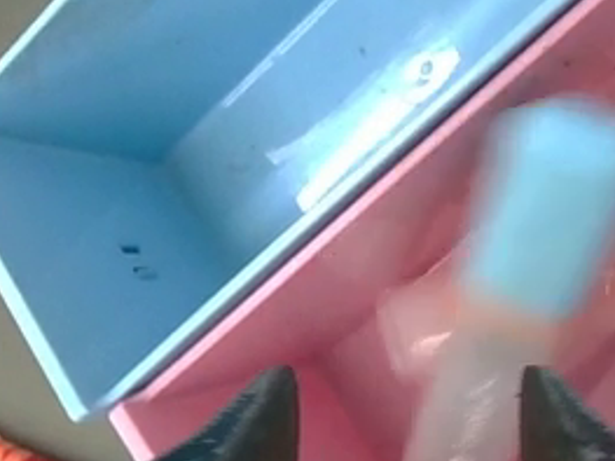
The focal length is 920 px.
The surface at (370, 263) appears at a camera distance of 19.5 cm.
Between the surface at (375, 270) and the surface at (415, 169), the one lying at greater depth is the surface at (375, 270).
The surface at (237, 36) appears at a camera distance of 23.6 cm.
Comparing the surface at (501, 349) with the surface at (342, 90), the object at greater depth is the surface at (342, 90).
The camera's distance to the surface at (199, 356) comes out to 18.1 cm.
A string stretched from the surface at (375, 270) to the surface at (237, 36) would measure 7.4 cm.
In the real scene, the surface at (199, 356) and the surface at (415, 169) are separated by 5.6 cm, point to point.
